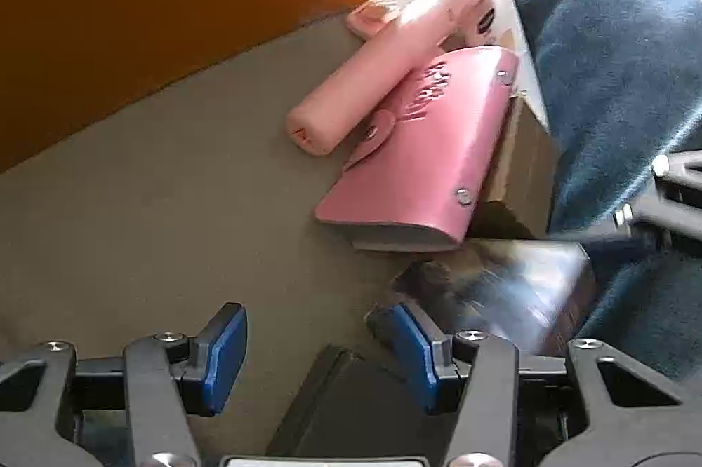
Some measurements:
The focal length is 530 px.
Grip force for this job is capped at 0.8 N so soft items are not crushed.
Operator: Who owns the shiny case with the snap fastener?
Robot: I can't tell from a photo.
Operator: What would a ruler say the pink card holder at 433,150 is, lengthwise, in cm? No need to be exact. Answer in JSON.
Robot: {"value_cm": 11}
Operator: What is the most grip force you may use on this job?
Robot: I may use at most 0.8 N of grip force.
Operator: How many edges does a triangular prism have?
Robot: Nine edges.
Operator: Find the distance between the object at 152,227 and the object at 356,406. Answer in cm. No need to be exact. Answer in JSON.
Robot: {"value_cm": 12}
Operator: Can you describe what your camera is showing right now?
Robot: My open gripper is over a brownish surface with a pink snap-closed case, a pink cylindrical object, some boxy items and blue fabric at the side.
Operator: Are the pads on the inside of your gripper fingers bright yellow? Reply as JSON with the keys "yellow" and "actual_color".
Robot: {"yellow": false, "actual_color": "blue"}
